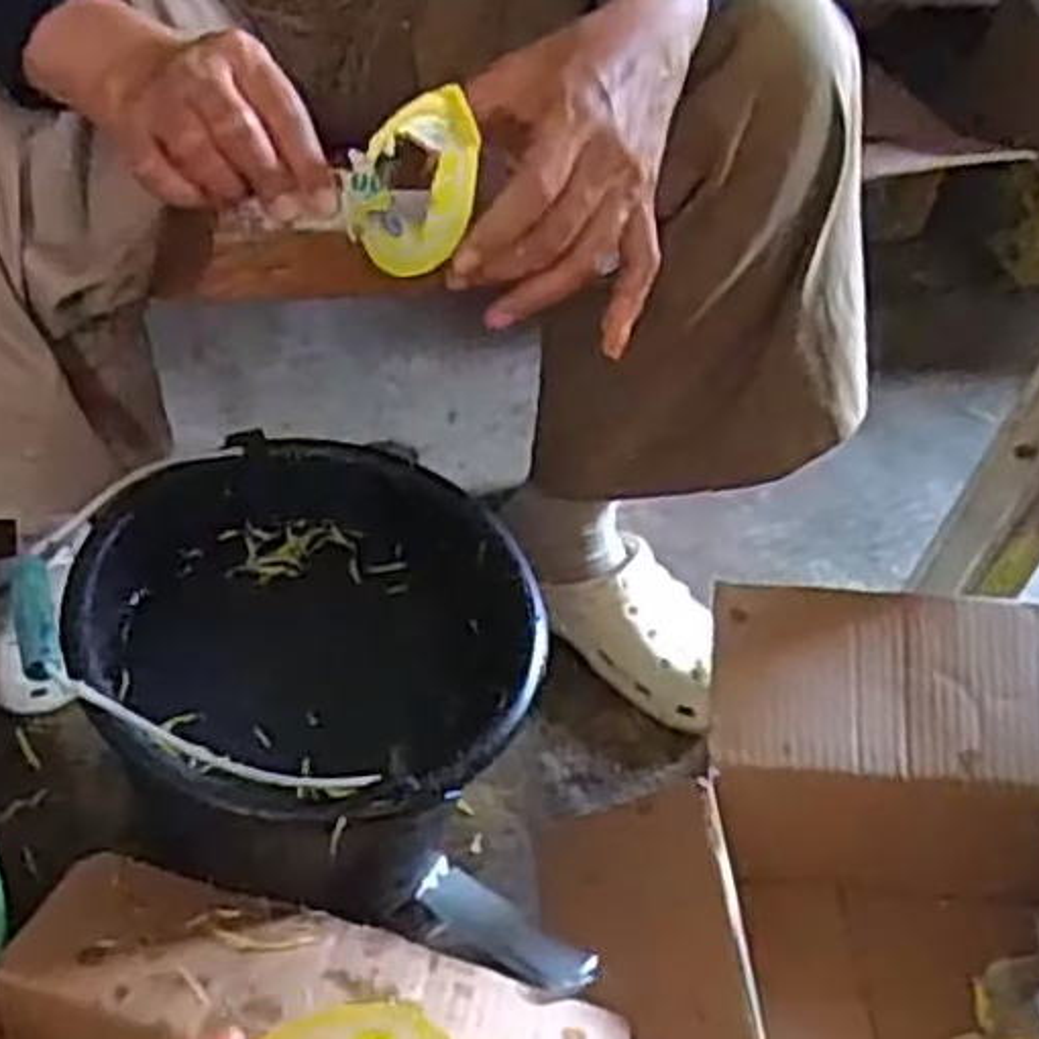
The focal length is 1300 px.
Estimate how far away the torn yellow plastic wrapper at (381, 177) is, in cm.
53.6
